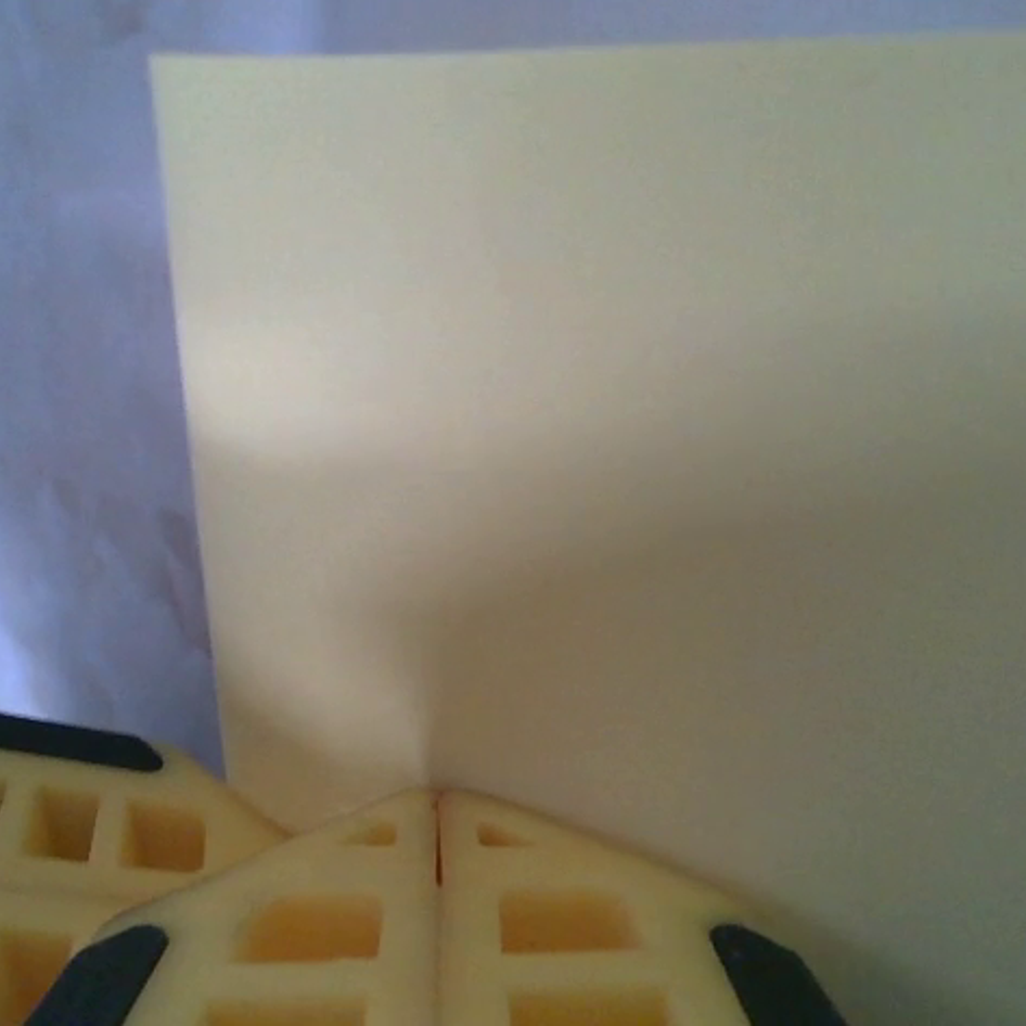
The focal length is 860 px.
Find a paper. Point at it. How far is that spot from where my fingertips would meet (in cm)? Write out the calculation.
Where the fingertips would meet: at (435, 837), depth ≈ 9.3 cm
Paper: at (658, 398), depth ≈ 6.8 cm
Forward = object depth - fingertip depth = 6.8 - 9.3 = -2.5 cm
Right of the fingertips ≈ 1.8 cm
Down from the fingertips ≈ -4.5 cm
Total distance = sqrt(forward^2 + right^2 + down^2) = sqrt((-2.5)^2 + 1.8^2 + (-4.5)^2) = 5.5 cm
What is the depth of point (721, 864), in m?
0.07
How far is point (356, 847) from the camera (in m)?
0.08
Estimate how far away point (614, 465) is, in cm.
7.2
